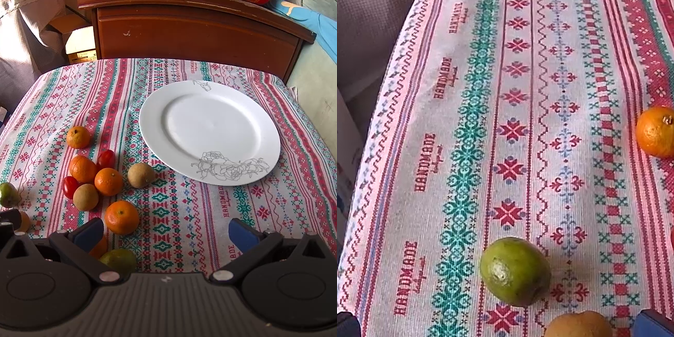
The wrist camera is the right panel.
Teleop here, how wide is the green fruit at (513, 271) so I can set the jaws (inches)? Around 1.3 inches
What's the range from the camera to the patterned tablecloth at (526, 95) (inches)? Around 10.5 inches
